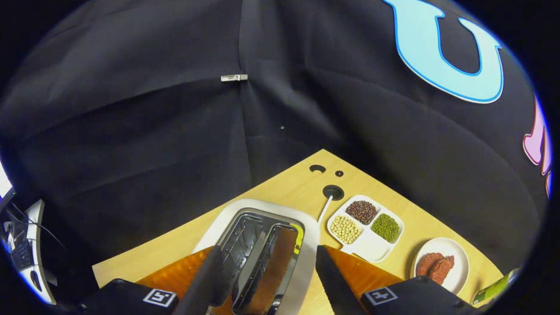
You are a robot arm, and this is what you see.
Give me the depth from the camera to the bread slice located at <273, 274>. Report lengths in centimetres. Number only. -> 14.7
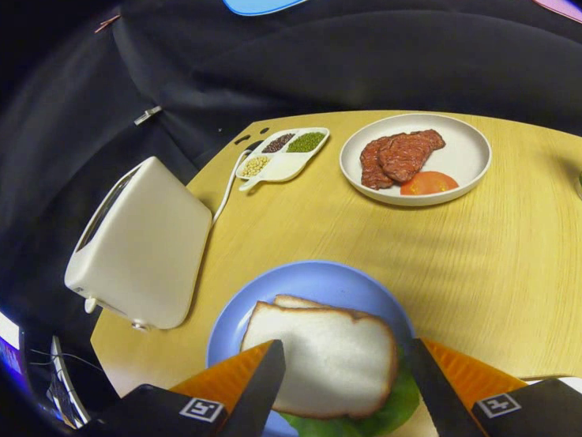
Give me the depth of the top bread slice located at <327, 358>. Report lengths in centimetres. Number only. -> 16.1
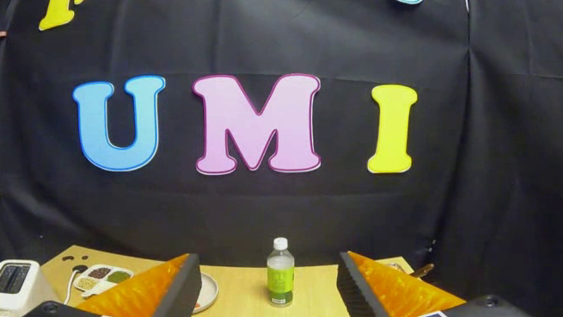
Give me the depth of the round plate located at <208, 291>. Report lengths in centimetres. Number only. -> 63.0
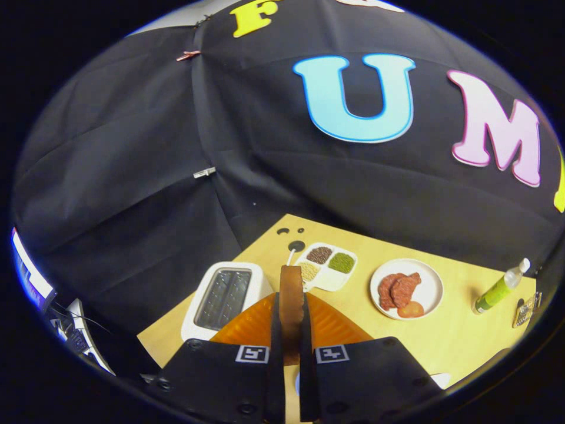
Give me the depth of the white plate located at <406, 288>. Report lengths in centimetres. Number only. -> 35.9
